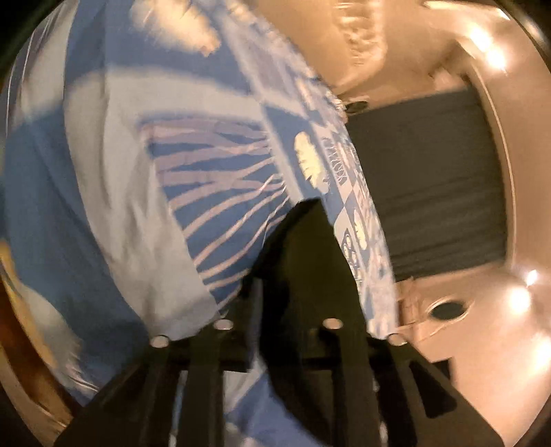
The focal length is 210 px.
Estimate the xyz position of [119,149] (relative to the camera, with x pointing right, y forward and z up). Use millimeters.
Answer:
(-81, 81, 43)

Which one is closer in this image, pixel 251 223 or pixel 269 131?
pixel 251 223

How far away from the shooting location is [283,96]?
0.352m

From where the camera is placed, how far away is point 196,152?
13.0 centimetres

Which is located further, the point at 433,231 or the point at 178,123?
the point at 433,231

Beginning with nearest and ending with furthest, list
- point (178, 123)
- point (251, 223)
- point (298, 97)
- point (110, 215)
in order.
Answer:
point (110, 215)
point (178, 123)
point (251, 223)
point (298, 97)

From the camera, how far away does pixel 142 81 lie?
93 mm

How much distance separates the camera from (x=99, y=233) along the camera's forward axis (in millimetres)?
71

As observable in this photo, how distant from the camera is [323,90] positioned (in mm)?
974

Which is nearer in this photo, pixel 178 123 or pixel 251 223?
pixel 178 123

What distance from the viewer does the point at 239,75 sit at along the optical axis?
0.215m

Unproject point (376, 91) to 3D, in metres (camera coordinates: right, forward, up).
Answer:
(1.448, 2.332, 2.041)

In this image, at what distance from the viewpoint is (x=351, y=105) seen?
2118 mm

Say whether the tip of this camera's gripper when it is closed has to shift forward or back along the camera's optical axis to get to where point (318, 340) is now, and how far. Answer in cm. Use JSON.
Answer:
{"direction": "back", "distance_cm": 5.9}

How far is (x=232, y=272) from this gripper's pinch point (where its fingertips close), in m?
0.031

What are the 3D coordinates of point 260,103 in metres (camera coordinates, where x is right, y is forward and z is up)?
(-0.022, 0.249, 0.173)

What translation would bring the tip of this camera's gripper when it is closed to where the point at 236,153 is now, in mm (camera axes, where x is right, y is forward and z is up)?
(-35, 42, 102)

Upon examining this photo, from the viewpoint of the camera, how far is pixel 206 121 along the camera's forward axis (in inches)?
5.72

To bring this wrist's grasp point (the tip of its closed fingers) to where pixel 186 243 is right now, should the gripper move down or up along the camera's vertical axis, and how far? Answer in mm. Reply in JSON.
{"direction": "up", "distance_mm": 28}

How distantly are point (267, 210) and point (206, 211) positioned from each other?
77mm

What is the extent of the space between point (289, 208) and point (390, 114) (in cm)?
303.9

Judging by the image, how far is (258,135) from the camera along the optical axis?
218 millimetres

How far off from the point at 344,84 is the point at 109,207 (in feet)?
5.345

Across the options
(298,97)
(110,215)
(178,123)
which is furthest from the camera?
(298,97)

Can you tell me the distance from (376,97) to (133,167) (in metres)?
3.349

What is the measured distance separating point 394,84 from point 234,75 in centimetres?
329.1

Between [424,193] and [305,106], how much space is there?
9.494 feet
